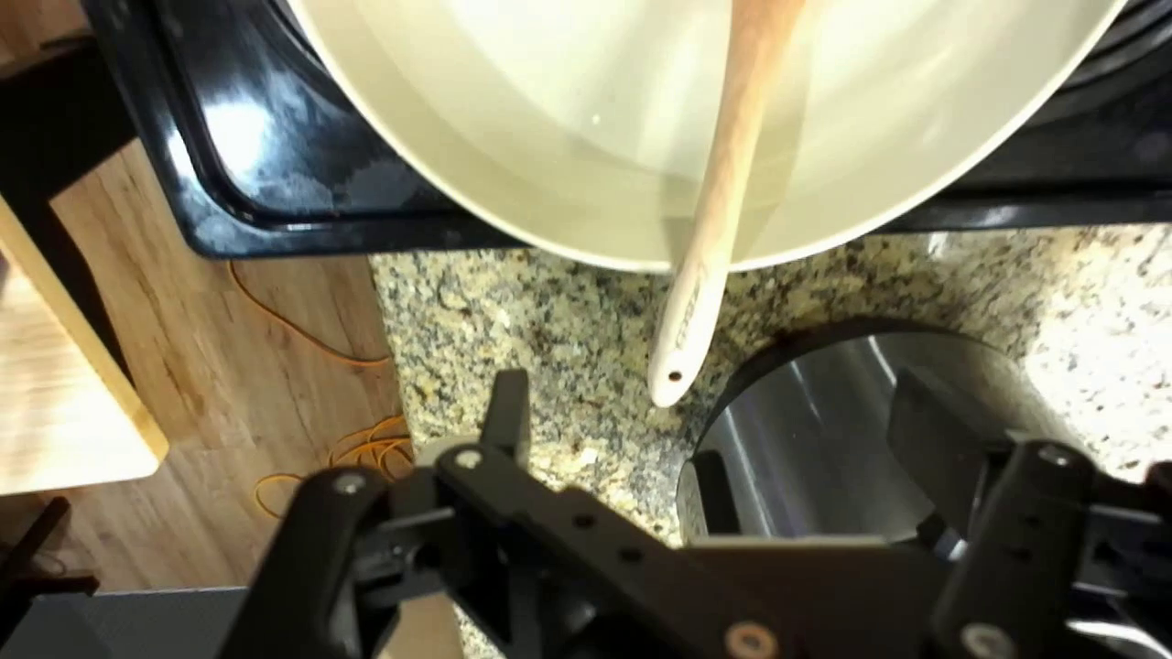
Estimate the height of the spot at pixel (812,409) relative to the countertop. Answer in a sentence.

Its height is 8.5 cm.

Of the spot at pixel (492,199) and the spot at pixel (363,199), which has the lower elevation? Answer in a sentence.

It's the spot at pixel (363,199).

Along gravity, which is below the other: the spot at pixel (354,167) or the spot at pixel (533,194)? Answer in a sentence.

The spot at pixel (354,167) is lower.

